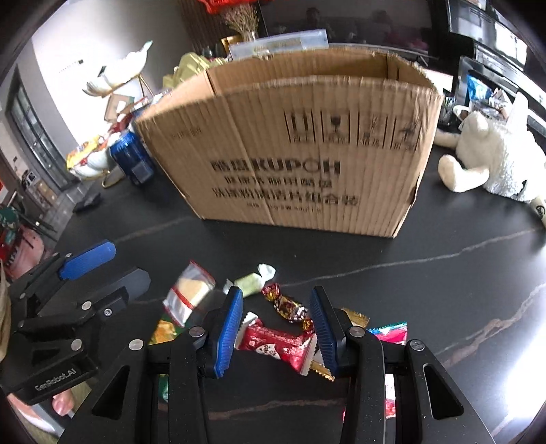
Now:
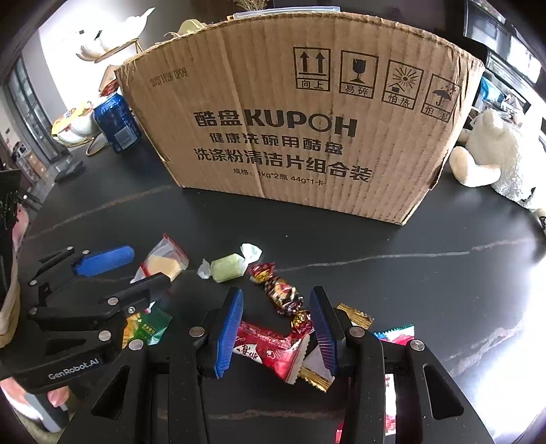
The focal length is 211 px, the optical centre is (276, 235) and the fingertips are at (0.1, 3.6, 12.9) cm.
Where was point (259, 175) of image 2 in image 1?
[268, 207]
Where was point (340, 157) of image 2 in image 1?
[331, 190]
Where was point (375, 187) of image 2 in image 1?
[364, 210]
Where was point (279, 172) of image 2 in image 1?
[285, 204]
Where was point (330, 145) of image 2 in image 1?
[322, 181]
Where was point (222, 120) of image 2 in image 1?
[234, 167]
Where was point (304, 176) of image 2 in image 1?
[305, 206]
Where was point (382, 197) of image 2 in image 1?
[371, 217]
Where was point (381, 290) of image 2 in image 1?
[377, 295]
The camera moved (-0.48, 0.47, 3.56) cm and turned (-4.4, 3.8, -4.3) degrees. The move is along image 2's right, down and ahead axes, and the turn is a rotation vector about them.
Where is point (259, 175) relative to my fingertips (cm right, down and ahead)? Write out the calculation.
In image 1: (268, 207)
Lens distortion: too large to triangulate
Estimated depth: about 16.1 cm
Right of the camera = (x - centre x) * depth / focal length = (259 - 276) * 16.1 / 211 = -1.3 cm
Down from the camera = (y - centre y) * depth / focal length = (175 - 235) * 16.1 / 211 = -4.6 cm
From the fingertips = (right, down, depth) - fingertips = (-1.3, -4.6, 16.1) - (0.1, 3.6, 12.9) = (-1.4, -8.2, 3.2) cm
Between the fingers? no
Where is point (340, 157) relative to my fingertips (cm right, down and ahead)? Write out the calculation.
In image 1: (331, 190)
Lens distortion: too large to triangulate
Estimated depth: about 12.1 cm
Right of the camera: about 4.0 cm
Down from the camera: about -4.9 cm
From the fingertips = (right, down, depth) - fingertips = (4.0, -4.9, 12.1) - (0.1, 3.6, 12.9) = (3.9, -8.5, -0.8) cm
Between the fingers? no
